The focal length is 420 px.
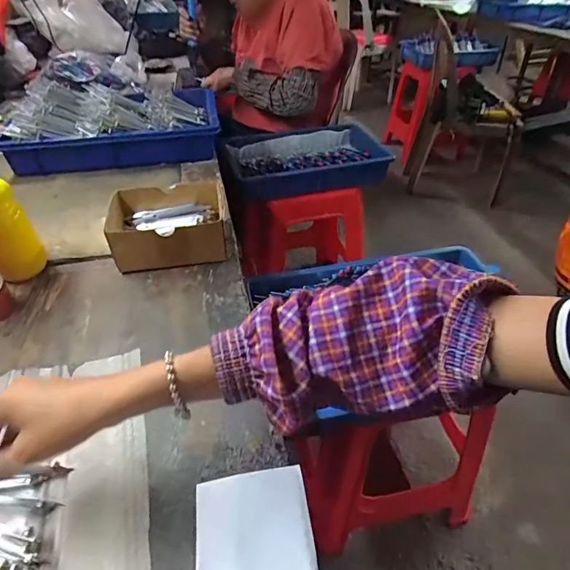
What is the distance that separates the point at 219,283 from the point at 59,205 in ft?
1.25

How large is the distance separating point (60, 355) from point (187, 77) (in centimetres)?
104.1

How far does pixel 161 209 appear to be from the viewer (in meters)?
0.65

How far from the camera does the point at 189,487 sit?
376 mm

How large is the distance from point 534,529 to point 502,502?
77 millimetres

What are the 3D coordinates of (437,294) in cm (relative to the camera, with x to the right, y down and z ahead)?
(10.1, 0.7, 27.6)

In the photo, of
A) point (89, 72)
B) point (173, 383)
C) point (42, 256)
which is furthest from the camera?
point (89, 72)

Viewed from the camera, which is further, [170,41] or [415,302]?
[170,41]

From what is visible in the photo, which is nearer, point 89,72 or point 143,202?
point 143,202

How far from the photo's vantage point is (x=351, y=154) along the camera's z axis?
1173 millimetres

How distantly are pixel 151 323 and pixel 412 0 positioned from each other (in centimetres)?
261.1

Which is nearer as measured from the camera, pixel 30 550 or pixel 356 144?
pixel 30 550

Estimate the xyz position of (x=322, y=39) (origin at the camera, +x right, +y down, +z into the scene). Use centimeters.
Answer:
(10.7, -69.7, 118.9)

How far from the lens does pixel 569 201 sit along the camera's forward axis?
86.56 inches

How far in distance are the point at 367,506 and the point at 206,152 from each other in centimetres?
75.3

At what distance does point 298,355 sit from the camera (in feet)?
0.96

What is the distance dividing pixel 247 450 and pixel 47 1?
1.58 metres

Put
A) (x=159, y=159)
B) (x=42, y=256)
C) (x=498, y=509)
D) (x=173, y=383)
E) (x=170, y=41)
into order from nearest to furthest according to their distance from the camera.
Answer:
(x=173, y=383)
(x=42, y=256)
(x=159, y=159)
(x=498, y=509)
(x=170, y=41)

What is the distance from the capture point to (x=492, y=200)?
2.18m

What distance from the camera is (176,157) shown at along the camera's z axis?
842 mm

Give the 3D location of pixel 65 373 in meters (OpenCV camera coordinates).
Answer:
(-0.247, 0.100, 0.472)

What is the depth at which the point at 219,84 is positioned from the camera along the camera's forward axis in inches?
47.90

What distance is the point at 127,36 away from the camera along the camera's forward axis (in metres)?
1.40
